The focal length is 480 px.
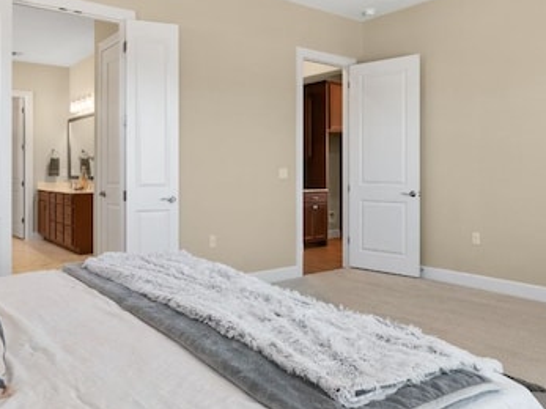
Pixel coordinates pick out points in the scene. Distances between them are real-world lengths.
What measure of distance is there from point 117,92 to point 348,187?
2.94 meters

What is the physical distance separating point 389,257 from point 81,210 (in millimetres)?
3803

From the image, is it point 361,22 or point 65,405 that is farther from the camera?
point 361,22

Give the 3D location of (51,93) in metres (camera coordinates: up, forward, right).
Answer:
(1.80, 7.21, -3.60)

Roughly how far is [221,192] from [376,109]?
83.2 inches

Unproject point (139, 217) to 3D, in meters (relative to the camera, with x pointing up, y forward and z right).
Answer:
(-0.11, 3.78, -1.10)

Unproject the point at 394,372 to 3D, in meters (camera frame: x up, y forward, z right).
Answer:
(-0.37, 1.13, 0.26)

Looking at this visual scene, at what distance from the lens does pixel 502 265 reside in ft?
15.8

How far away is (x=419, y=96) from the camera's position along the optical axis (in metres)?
5.20

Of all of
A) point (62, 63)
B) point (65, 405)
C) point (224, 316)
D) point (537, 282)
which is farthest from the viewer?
point (62, 63)

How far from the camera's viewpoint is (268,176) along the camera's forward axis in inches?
193

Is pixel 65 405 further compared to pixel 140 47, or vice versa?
pixel 140 47

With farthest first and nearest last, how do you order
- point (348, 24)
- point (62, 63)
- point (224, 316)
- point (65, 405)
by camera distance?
point (62, 63) → point (348, 24) → point (224, 316) → point (65, 405)

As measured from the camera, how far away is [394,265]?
212 inches

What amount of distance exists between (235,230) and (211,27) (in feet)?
6.37

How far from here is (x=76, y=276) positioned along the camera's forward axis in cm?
207

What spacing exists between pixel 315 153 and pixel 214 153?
3.21m

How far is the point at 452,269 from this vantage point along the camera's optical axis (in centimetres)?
512

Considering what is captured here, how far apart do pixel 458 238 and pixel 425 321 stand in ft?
5.21

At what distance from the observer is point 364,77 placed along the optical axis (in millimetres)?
5507

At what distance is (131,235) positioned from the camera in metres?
3.73

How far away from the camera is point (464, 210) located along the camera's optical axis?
16.5ft

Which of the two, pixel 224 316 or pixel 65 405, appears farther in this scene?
pixel 224 316
